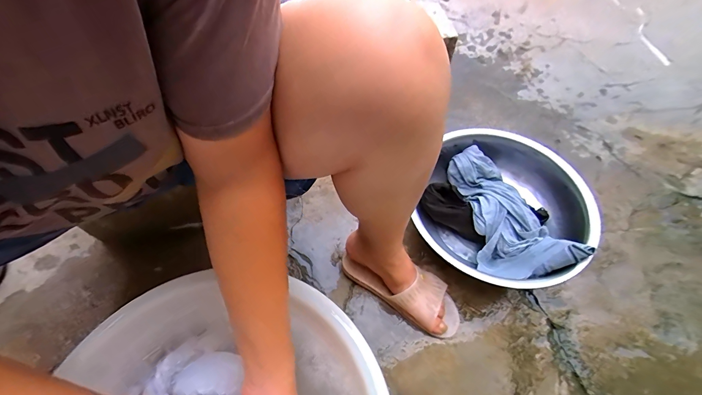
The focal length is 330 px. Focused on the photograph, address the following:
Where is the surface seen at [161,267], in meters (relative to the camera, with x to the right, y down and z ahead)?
(-0.364, 0.133, 0.631)

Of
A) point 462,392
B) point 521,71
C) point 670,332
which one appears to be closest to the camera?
point 462,392

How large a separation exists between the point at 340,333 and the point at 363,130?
10.62 inches

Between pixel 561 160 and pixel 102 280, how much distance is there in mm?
939

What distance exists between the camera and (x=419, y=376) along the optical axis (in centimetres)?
57.5

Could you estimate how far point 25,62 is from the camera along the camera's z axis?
0.152 meters

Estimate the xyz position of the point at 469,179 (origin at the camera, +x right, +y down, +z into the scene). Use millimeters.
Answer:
(264, -41, 730)

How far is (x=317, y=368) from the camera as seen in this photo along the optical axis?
0.437 m

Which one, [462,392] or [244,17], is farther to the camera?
[462,392]

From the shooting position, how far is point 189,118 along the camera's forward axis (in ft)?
0.712

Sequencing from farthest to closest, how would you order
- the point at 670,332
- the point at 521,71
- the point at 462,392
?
the point at 521,71 → the point at 670,332 → the point at 462,392

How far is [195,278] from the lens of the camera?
1.508ft

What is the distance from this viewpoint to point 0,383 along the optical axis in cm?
26.2

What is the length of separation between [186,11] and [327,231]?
54.8cm

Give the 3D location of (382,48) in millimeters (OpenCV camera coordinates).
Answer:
(20, -97, 214)

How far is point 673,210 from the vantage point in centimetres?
74.9

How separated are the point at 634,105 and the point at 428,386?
0.946 metres

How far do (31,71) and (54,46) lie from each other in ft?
0.060

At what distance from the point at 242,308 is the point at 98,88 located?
232 mm

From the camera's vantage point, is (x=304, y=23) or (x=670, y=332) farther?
(x=670, y=332)

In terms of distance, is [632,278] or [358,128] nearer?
[358,128]

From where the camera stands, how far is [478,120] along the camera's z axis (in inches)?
33.90

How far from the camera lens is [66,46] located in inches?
6.02
